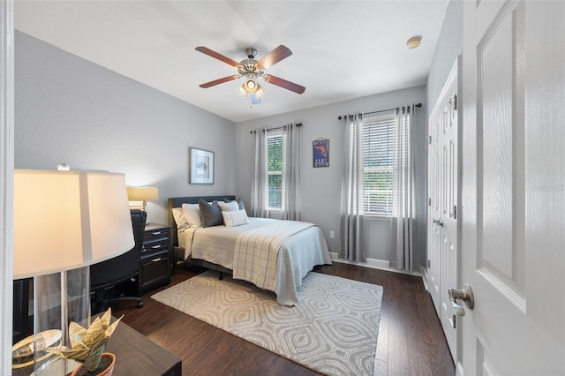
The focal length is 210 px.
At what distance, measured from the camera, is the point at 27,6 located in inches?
68.1

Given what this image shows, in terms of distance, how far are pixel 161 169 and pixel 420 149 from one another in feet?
13.0

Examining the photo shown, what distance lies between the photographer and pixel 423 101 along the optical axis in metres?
3.10

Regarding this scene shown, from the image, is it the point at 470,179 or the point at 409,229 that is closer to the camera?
the point at 470,179

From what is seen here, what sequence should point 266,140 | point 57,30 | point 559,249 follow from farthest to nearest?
1. point 266,140
2. point 57,30
3. point 559,249

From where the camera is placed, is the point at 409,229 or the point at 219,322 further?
the point at 409,229

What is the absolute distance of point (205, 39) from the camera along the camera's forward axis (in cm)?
215

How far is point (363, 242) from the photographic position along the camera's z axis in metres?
3.46

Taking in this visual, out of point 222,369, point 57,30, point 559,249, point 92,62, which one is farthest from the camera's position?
point 92,62

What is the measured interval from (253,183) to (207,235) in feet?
5.86

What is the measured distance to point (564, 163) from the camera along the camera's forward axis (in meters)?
0.33

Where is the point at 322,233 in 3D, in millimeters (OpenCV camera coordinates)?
(695, 787, 3660)

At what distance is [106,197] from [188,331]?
175 centimetres

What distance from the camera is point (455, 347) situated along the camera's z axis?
150cm

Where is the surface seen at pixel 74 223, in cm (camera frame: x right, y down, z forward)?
(-60, 10, 61)

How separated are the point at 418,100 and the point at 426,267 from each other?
238cm

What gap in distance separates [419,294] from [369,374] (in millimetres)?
1493

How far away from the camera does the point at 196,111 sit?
388 cm

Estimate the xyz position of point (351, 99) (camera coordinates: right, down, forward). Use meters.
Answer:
(1.18, -1.51, 3.61)

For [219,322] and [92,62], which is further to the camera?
[92,62]

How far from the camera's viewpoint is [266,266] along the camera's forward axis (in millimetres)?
2408

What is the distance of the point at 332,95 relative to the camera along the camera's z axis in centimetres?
348

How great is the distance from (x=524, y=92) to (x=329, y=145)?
11.3ft
